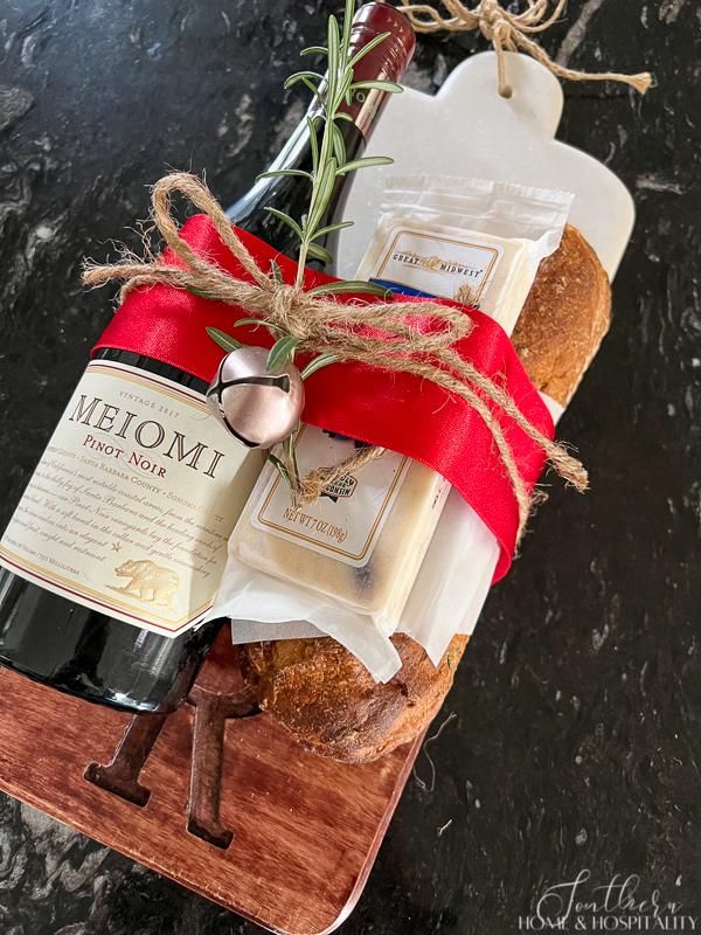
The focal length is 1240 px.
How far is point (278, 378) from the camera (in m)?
0.458
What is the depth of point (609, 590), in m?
0.654
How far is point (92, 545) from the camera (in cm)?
49.4
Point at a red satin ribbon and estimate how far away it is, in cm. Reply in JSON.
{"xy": [356, 383], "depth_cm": 49.5}
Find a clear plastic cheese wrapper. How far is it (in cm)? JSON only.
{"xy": [391, 487], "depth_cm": 49.1}
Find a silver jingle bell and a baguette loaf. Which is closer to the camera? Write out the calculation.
Silver jingle bell: at (256, 397), depth ≈ 45.3 cm
Baguette loaf: at (418, 688), depth ≈ 51.5 cm
Depths: 45.3 < 51.5
Closer to the camera: silver jingle bell
